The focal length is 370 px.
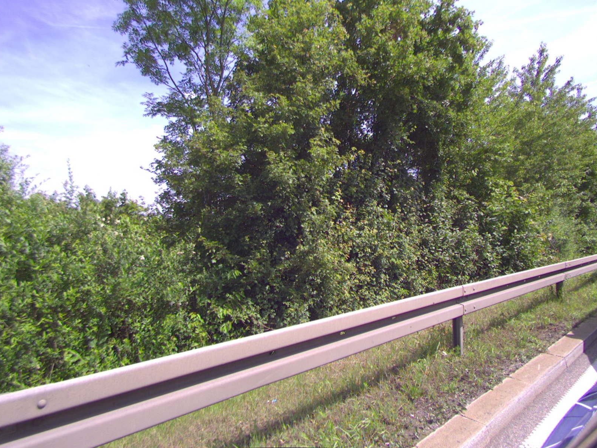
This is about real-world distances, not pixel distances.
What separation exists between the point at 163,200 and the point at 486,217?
8397 mm

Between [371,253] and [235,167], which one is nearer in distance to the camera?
[235,167]

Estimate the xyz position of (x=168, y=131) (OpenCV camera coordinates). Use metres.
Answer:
(-2.32, -1.59, 6.52)

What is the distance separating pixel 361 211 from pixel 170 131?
3738 millimetres

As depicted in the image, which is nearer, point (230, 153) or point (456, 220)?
point (230, 153)

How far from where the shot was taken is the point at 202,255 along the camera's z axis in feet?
19.4

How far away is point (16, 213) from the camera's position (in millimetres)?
3481

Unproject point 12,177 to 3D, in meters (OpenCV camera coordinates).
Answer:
(-3.76, -0.58, 4.78)

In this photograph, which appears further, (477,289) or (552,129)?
(552,129)

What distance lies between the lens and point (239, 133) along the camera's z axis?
622 centimetres

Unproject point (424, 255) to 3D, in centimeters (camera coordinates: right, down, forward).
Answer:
(282, 68, 840)

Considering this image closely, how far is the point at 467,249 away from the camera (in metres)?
8.60

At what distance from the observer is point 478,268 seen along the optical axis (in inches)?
359

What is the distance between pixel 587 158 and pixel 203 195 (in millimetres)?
17846

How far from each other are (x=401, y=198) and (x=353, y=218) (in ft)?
6.09

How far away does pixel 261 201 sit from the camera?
5.48 meters

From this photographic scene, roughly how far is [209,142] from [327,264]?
2562mm

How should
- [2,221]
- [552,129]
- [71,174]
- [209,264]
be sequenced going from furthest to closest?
[552,129] → [209,264] → [71,174] → [2,221]

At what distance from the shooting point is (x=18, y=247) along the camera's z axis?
332 centimetres

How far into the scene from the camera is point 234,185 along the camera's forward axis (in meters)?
5.27

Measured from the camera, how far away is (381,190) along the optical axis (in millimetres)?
7360

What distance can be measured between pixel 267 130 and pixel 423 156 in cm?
577

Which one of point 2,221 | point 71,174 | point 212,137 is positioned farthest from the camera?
point 212,137
